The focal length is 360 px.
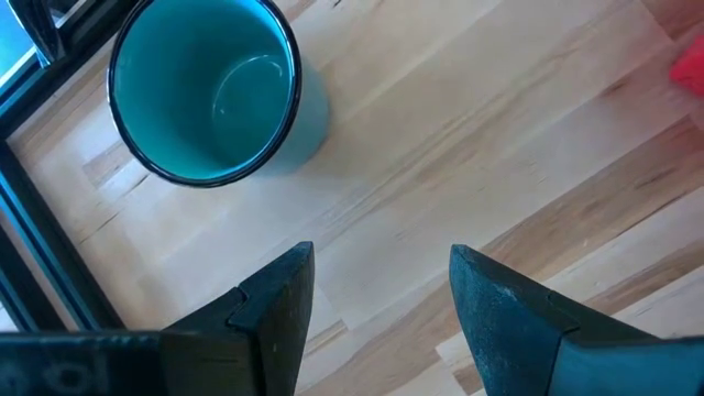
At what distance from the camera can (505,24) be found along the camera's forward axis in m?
0.250

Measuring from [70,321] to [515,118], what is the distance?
0.412m

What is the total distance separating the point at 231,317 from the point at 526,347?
0.056 meters

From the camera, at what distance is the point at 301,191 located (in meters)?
0.282

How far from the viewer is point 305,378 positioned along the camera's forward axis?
290 millimetres

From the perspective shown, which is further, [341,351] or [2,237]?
[2,237]

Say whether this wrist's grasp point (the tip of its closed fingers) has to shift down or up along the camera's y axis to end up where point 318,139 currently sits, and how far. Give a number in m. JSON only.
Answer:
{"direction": "up", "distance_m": 0.065}

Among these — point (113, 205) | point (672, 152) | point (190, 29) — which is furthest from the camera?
point (113, 205)

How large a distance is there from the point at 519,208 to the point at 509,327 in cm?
20.1

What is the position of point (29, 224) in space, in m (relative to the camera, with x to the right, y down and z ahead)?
(-0.290, 0.021, 0.314)

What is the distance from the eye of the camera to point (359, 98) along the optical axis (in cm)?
27.0

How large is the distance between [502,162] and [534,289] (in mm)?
197

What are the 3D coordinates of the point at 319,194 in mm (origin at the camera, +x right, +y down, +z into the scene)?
(-28, -6, 279)

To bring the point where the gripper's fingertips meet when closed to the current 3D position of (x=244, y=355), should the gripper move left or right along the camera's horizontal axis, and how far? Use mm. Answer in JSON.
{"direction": "left", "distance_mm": 27}

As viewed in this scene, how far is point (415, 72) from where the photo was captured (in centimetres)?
26.2

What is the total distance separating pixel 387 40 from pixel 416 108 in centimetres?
5.5

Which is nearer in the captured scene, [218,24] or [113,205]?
[218,24]

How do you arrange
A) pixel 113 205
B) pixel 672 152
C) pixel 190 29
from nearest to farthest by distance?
pixel 190 29
pixel 672 152
pixel 113 205

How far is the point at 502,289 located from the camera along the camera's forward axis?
7.7 centimetres

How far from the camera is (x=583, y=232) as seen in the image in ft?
0.812

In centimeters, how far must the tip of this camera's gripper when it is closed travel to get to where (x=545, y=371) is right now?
5.3

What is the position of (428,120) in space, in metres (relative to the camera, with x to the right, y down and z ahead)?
(0.054, -0.060, 0.262)

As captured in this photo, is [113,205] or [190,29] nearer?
[190,29]

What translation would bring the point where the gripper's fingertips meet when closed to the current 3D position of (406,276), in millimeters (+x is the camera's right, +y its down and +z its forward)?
(29, 38, 162)

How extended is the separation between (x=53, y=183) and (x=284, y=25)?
287 mm

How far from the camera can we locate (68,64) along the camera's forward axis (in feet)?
0.988

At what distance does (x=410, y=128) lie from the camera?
10.43 inches
